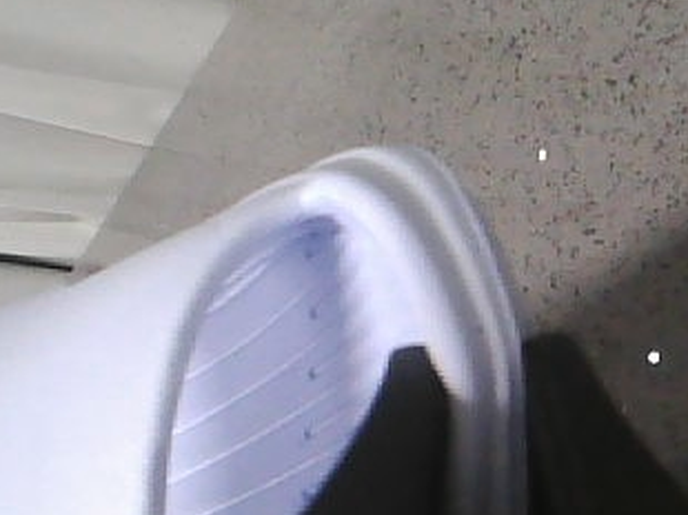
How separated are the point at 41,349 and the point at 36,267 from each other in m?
0.922

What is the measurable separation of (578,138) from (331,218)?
226mm

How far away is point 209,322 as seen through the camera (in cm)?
18.8

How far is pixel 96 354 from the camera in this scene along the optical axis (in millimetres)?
158

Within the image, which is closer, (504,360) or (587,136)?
(504,360)

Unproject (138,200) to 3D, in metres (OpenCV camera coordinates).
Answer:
(-0.160, -0.046, 0.889)

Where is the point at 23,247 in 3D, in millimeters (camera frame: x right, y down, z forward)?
(-281, -12, 1021)

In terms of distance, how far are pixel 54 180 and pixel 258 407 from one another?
2.519 ft

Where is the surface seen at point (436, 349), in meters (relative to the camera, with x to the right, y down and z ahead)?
(0.009, 0.009, 0.108)

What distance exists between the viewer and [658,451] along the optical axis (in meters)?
0.301

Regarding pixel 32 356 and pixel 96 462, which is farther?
pixel 32 356

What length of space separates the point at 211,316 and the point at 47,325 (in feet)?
0.086

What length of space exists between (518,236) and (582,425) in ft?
0.961

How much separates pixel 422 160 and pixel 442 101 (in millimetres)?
324

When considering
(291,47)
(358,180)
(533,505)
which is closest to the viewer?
(533,505)

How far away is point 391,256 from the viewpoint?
122 millimetres

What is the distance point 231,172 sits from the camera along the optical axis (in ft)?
2.273

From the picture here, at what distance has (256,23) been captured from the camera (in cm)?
70.5

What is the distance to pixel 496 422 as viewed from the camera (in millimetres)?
98

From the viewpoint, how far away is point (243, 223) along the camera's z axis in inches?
6.10

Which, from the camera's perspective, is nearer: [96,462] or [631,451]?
[631,451]

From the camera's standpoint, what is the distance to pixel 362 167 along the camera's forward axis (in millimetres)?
135

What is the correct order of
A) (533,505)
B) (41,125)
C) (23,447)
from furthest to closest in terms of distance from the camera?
1. (41,125)
2. (23,447)
3. (533,505)
